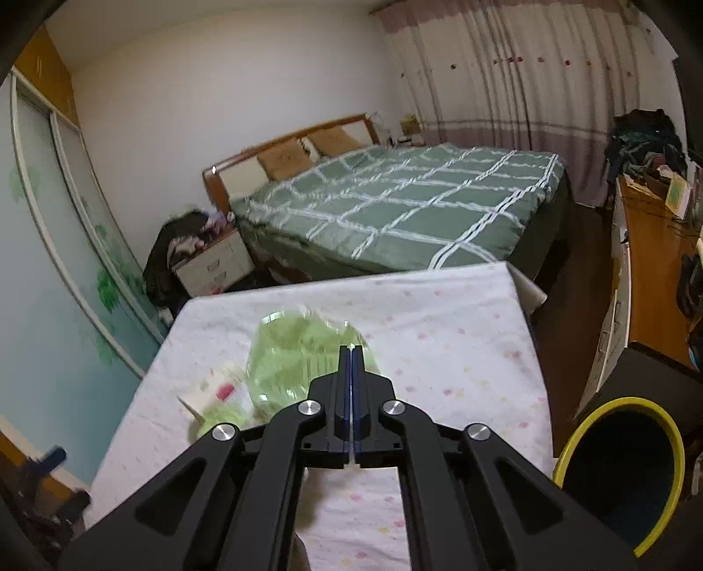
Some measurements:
How much more depth does pixel column 560, row 308 have than pixel column 211, row 338?
Answer: 0.7 m
What is the true 3D distance from pixel column 365, row 117 to pixel column 211, row 338?
Answer: 3.1 m
Who's farther from the camera here, pixel column 252, row 123 or pixel column 355, row 108?
Answer: Pixel column 355, row 108
Identify whichever of pixel column 523, row 410 and pixel column 365, row 117 lies farther from the camera.
Answer: Pixel column 365, row 117
If I'm looking through this camera, how far away is pixel column 180, row 270?
Answer: 1.7 m
